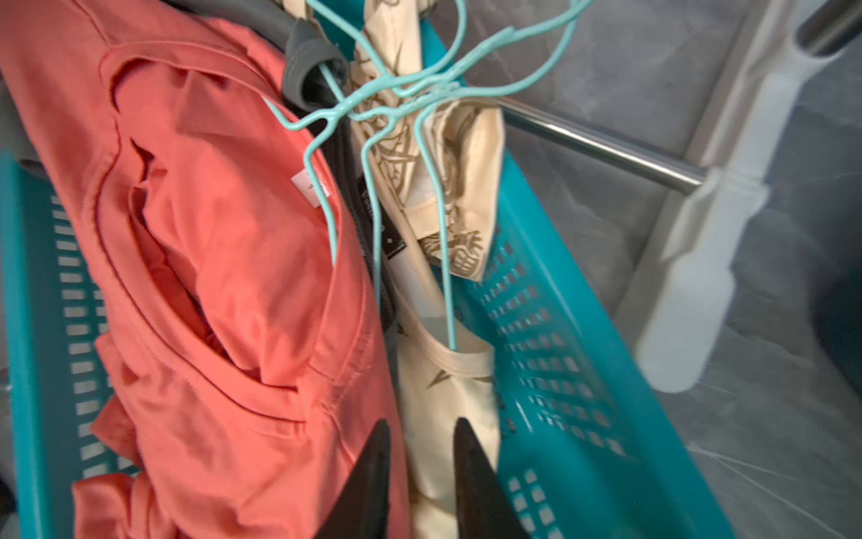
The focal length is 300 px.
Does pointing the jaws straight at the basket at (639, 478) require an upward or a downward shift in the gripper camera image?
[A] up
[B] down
B
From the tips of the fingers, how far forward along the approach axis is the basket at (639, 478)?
0.7 centimetres.
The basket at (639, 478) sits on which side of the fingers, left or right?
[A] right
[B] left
A
